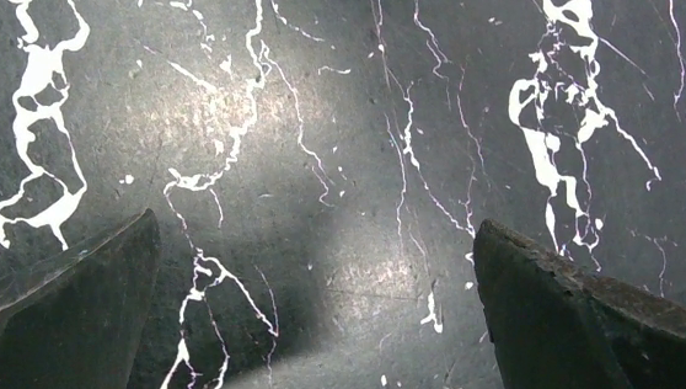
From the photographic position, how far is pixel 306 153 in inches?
7.71

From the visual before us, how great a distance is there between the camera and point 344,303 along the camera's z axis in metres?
0.20

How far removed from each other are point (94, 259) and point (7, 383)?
32 millimetres

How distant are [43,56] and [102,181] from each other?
0.147 feet

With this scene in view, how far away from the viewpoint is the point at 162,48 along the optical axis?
0.18 metres

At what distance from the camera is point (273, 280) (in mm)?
191

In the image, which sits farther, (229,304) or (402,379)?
(402,379)

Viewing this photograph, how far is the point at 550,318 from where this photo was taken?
102 millimetres

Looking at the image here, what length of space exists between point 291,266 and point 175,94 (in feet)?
0.24

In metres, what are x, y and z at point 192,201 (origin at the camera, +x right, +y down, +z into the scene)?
(-0.052, 0.002, 0.181)

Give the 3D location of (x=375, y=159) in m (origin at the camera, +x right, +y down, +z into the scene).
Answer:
(0.012, -0.014, 0.206)

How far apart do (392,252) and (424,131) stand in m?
0.05

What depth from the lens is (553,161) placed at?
0.771 feet

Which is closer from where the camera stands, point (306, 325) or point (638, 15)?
point (306, 325)

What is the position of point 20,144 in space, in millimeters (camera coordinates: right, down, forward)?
(-102, -16, 163)

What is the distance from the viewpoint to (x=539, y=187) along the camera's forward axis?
232 millimetres

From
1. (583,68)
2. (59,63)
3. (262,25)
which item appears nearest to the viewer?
(59,63)

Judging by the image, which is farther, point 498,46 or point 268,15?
point 498,46

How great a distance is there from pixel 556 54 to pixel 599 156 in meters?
0.05

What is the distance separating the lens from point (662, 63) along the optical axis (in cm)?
25.9

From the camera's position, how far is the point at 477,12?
22.2cm

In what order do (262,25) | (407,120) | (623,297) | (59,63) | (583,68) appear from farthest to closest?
(583,68) > (407,120) > (262,25) > (59,63) > (623,297)

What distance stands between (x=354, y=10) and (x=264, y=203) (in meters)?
0.08
